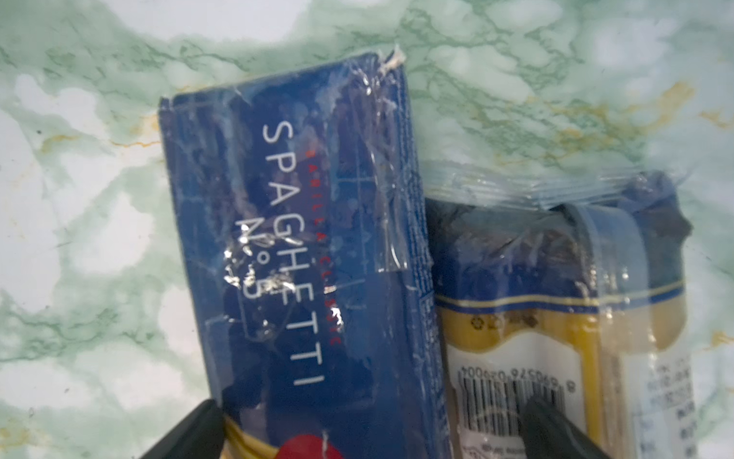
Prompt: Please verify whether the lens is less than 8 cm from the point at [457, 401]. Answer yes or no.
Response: no

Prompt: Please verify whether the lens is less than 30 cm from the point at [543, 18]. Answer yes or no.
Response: yes

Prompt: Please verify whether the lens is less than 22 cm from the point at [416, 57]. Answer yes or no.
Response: yes

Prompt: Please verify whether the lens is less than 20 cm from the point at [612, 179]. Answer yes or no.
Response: yes

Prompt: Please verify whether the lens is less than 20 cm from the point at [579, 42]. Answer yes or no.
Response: yes

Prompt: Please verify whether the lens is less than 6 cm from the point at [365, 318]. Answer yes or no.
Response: no

